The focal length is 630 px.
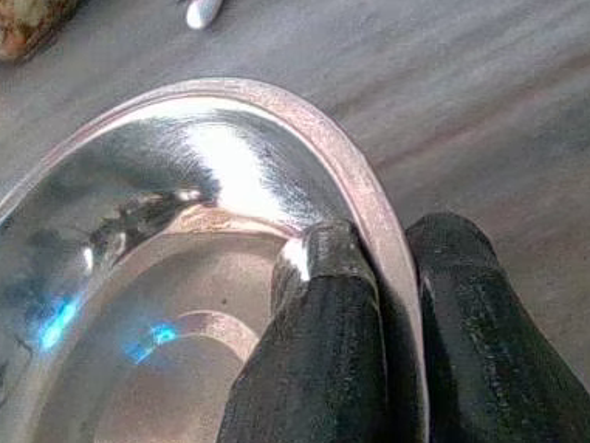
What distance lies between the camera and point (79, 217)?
0.17m

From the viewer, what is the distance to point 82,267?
6.97 inches

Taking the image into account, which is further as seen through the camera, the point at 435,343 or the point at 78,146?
the point at 78,146

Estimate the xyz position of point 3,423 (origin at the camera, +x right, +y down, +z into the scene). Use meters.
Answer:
(-0.076, 0.053, 0.170)

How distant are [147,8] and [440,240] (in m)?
0.31

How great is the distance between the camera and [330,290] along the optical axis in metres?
0.07

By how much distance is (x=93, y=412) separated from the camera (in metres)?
0.17

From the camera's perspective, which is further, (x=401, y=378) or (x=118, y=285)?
(x=118, y=285)

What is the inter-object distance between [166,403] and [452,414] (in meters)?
0.11

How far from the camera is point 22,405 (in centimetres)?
17.3

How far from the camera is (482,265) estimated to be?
8.1cm

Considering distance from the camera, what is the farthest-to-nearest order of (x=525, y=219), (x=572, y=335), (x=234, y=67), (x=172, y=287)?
1. (x=234, y=67)
2. (x=172, y=287)
3. (x=525, y=219)
4. (x=572, y=335)

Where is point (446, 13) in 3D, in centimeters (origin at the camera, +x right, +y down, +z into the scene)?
(4.6, -6.4, 18.7)

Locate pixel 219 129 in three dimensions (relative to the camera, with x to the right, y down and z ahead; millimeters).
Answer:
(-17, -21, 142)

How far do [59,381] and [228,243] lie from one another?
6.1cm

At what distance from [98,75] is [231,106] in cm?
22.0

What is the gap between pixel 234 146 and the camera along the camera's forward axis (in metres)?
0.14

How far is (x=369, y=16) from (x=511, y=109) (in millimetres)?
84

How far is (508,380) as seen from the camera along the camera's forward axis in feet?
0.20

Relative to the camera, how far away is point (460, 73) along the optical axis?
0.538 feet

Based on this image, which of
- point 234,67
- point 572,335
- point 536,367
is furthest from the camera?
point 234,67

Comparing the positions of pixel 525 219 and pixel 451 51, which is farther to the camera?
pixel 451 51

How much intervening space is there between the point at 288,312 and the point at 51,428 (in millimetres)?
123
